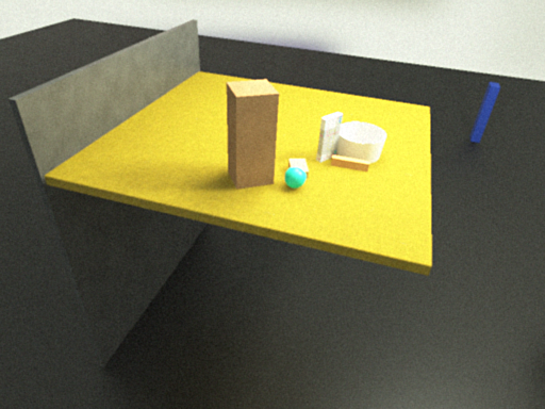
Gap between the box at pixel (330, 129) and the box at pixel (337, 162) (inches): 1
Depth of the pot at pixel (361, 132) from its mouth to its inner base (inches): 3
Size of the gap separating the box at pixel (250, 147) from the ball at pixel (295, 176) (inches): 1
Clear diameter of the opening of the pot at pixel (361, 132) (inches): 6
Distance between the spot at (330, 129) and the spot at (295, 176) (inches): 8
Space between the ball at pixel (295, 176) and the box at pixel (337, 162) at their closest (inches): 5
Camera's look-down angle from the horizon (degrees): 36
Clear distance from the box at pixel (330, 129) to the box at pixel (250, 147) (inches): 6
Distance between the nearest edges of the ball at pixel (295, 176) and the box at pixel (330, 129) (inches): 5
